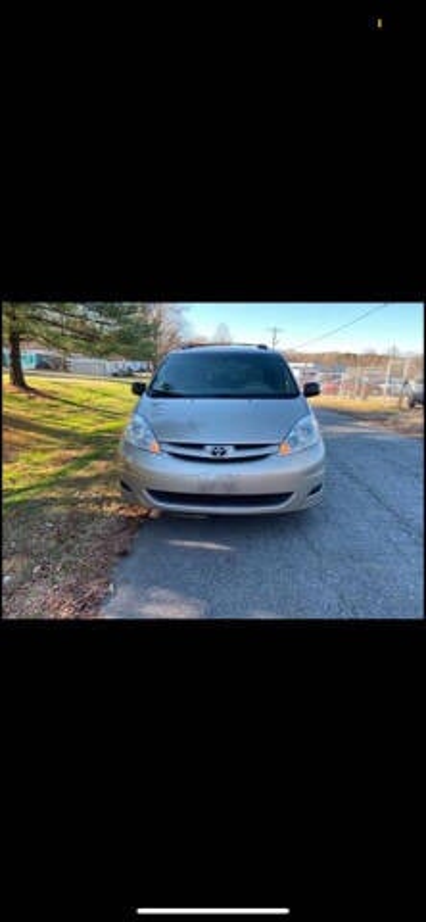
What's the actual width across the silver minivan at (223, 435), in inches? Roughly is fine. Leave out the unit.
78

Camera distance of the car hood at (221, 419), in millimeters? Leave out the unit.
4258

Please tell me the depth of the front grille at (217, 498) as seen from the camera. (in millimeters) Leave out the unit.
4425

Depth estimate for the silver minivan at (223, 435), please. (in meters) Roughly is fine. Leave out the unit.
4.28

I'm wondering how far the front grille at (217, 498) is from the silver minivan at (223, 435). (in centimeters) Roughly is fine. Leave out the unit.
65

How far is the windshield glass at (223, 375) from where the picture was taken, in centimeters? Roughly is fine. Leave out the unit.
425

